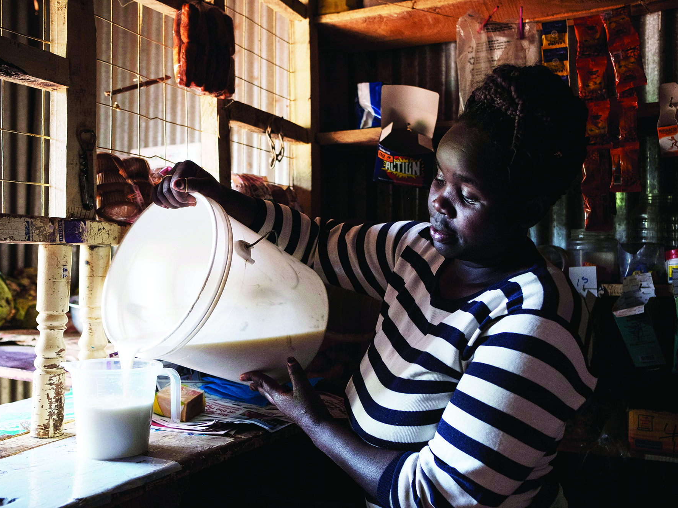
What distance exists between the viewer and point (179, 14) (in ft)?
4.88

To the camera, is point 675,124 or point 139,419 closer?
point 139,419

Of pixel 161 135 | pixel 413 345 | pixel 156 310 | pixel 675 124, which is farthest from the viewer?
pixel 161 135

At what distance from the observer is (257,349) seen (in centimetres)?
115

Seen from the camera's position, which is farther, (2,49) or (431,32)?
(431,32)

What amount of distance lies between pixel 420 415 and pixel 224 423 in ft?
1.72

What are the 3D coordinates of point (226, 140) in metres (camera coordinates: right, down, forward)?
(-0.35, -0.35, 1.70)

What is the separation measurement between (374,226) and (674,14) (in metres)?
1.37

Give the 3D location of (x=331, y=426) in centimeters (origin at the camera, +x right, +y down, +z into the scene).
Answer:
(-1, 33, 104)

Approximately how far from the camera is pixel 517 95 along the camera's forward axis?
35.7 inches

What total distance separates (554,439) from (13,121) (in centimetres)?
410

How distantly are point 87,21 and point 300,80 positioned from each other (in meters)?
0.95

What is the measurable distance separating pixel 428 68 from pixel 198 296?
5.27ft

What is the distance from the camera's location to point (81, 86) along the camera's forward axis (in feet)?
4.08

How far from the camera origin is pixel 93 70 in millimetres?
1279

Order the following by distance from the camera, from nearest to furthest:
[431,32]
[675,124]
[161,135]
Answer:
1. [675,124]
2. [431,32]
3. [161,135]

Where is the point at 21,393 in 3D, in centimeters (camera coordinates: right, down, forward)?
(-199, 88, 343)

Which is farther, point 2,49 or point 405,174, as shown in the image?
point 405,174

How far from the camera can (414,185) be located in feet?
6.52

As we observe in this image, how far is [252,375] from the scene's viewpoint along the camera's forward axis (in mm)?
1184

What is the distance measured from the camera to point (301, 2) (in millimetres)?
2067

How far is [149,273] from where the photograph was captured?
1.28m

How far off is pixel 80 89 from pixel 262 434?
892 millimetres
